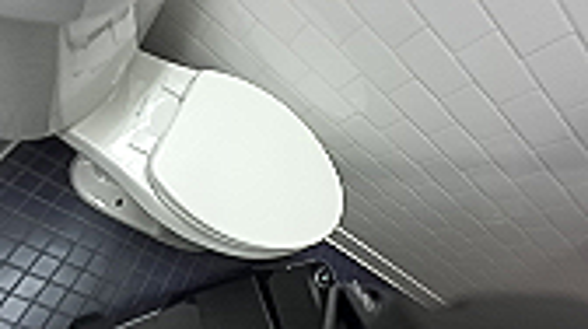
Before the grasp: does the white lid fit within a 25 inches grip aperture? True or false?
True

How far does the camera sit from the white lid, in inches? Answer in a sentence.
The range from the camera to the white lid is 24.8 inches.

